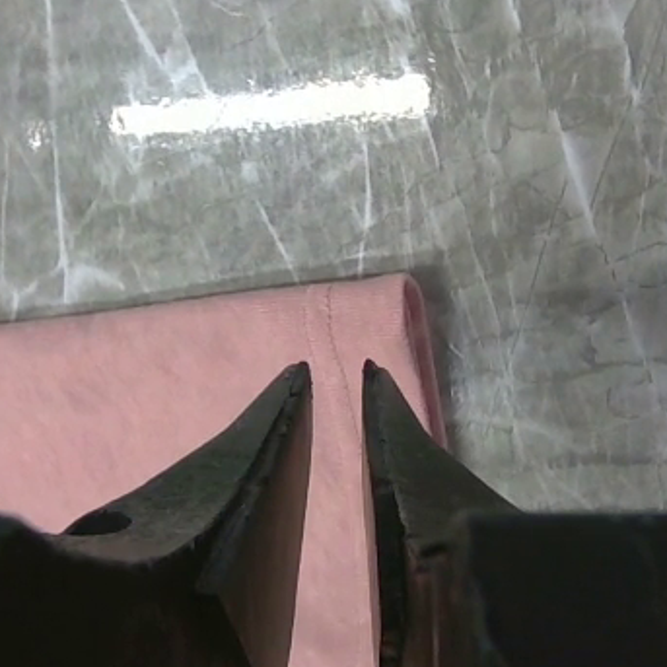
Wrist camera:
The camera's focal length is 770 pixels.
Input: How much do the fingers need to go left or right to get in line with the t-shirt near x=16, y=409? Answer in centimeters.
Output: Looks like 10.6 centimeters left.
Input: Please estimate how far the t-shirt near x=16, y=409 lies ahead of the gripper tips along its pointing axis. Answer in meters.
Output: The t-shirt near x=16, y=409 is 0.044 meters ahead.
